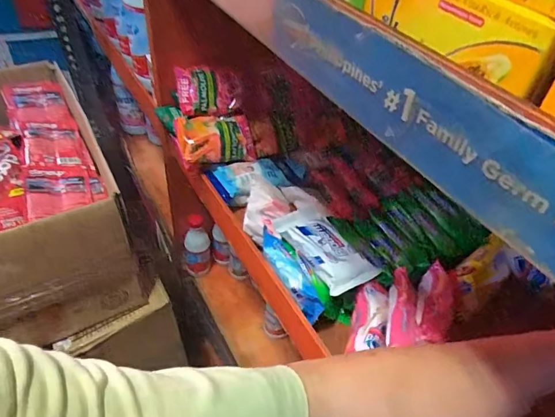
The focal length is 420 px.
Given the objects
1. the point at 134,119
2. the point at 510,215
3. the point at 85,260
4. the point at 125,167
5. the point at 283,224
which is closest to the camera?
the point at 510,215

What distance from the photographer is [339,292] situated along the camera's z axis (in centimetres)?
38.7

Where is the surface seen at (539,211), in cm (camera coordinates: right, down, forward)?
(9.7, 0.1, 15.5)

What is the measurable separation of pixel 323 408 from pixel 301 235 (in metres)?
0.196

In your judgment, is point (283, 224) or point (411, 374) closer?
point (411, 374)

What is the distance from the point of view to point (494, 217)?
0.171 meters

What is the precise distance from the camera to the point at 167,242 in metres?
0.813

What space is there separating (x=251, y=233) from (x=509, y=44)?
13.38 inches

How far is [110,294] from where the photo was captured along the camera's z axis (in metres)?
0.548

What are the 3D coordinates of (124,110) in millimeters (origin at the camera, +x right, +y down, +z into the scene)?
(-378, -241, 1031)

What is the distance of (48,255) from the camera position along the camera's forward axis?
1.483 feet

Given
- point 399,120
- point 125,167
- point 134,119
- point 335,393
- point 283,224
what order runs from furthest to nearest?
1. point 134,119
2. point 125,167
3. point 283,224
4. point 335,393
5. point 399,120

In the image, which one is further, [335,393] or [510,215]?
[335,393]

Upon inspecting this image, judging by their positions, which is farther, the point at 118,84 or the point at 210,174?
the point at 118,84

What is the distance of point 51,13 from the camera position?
2.530 ft

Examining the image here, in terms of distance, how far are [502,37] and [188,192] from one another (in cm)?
64.6

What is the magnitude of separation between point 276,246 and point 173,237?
0.424 m

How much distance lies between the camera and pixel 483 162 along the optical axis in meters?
0.168

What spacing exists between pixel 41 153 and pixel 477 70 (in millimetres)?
575

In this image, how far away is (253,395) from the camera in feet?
0.763

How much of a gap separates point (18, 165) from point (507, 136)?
57.9 centimetres

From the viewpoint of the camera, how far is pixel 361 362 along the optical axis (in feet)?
0.876

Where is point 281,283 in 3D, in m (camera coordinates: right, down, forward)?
(0.004, 0.073, 0.406)
